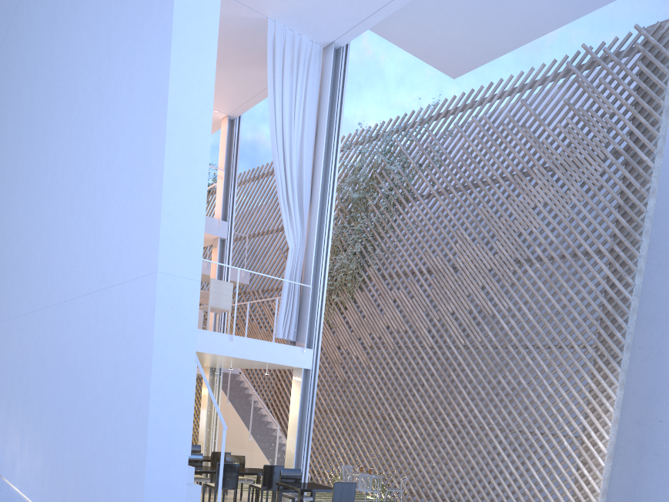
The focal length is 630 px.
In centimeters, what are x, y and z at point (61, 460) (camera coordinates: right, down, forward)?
(-172, 123, 382)

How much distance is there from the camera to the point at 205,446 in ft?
22.1

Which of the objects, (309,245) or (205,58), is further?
(309,245)

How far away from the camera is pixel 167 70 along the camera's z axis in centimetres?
303

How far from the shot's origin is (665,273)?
619 cm

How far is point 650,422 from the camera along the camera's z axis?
578cm

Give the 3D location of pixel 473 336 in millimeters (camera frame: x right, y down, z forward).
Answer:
(1351, 776, 6342)

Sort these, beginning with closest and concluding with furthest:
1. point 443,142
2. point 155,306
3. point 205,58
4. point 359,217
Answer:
point 155,306 → point 205,58 → point 443,142 → point 359,217

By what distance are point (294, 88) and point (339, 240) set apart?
267 centimetres

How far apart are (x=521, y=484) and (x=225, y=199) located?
423cm

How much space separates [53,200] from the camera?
4.61 metres

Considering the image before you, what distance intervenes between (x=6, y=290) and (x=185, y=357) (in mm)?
3808

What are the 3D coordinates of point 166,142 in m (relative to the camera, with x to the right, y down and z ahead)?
(-0.68, -0.40, 2.94)

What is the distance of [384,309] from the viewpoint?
7349mm

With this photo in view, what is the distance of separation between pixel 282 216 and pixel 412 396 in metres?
2.40

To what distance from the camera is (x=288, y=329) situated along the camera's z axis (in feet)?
17.9

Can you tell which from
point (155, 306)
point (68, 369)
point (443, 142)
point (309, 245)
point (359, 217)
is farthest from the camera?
point (359, 217)

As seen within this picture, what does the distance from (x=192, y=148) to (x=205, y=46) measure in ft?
1.31

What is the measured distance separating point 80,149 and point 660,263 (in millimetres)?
5001

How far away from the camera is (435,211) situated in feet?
23.7

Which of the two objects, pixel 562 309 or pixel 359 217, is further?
pixel 359 217

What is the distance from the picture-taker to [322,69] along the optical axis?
6014 mm

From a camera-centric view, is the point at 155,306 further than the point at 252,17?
No
